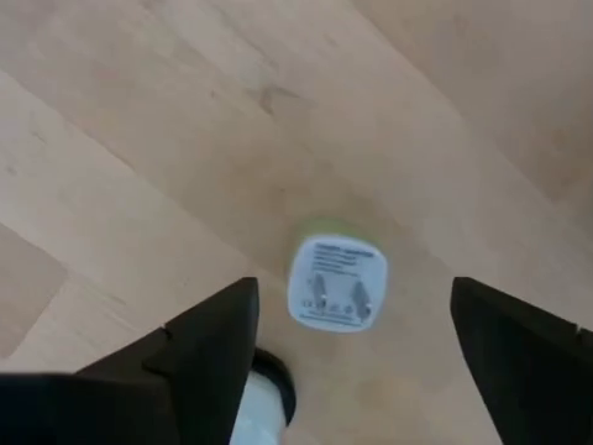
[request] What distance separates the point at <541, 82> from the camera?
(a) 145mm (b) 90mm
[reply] a
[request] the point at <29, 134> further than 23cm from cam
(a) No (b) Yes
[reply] a
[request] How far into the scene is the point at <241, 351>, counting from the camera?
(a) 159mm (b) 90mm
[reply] b
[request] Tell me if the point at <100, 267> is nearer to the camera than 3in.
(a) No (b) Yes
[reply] a
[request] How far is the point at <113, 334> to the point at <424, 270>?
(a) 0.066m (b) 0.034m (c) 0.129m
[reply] c
